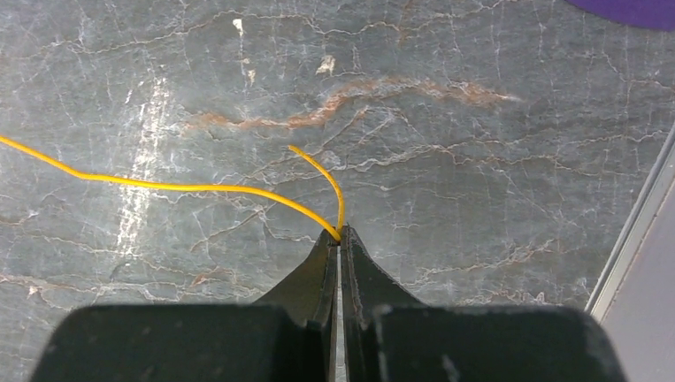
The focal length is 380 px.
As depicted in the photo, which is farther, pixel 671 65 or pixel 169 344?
pixel 671 65

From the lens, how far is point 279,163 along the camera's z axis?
0.203 metres

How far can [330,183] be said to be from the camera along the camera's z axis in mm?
205

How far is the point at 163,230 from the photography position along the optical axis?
0.689ft

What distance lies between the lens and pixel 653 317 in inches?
8.57

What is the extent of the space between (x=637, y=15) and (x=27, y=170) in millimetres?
323

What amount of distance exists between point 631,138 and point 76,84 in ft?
0.960

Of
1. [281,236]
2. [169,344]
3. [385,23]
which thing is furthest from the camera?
[281,236]

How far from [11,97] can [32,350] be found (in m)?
0.144

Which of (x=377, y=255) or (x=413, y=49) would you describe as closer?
(x=413, y=49)

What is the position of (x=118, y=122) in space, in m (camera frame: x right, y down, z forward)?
(-0.114, -0.036, 0.199)

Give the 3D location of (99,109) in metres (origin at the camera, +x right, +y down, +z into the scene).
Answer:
(-0.123, -0.042, 0.198)

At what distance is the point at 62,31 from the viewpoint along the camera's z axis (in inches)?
7.50

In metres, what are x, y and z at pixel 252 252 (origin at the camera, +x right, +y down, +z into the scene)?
(-0.047, 0.034, 0.213)

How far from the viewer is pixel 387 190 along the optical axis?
0.677 feet

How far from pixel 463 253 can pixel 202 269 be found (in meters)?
0.147

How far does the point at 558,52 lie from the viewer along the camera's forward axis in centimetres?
19.3

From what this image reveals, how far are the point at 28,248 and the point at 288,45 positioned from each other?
0.181 m

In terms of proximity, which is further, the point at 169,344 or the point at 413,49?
the point at 413,49

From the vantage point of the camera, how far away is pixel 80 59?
0.193 metres

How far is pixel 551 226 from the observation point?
0.211m

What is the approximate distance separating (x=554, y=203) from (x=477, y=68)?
0.086 metres

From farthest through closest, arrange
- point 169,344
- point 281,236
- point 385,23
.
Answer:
point 281,236 > point 385,23 > point 169,344
